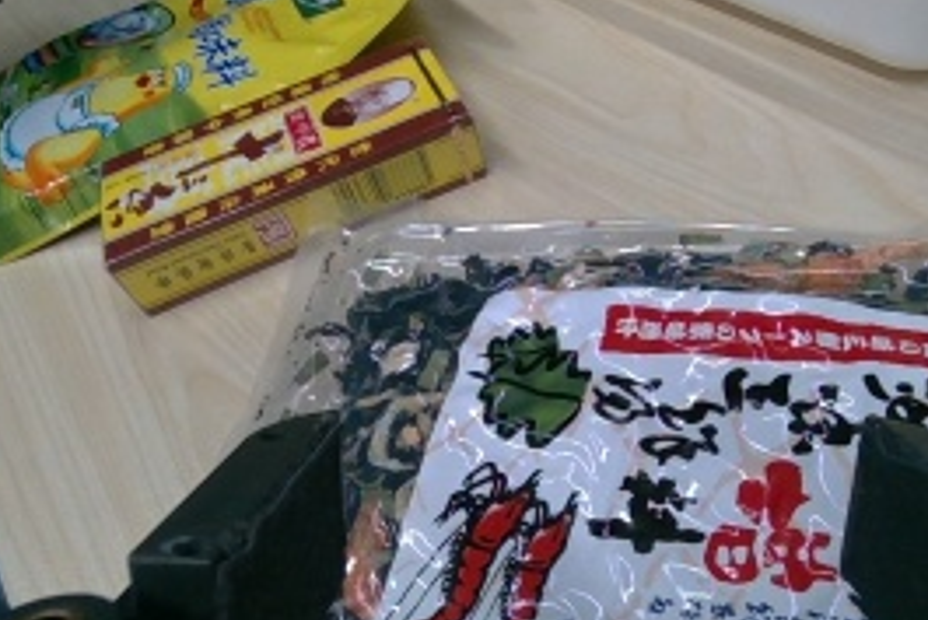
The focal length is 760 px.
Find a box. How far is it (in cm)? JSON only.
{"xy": [355, 145], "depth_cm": 23.5}
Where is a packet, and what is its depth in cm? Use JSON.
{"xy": [183, 57], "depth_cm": 29.3}
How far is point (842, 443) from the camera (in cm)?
15.2
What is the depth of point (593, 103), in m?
0.262
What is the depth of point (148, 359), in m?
0.235
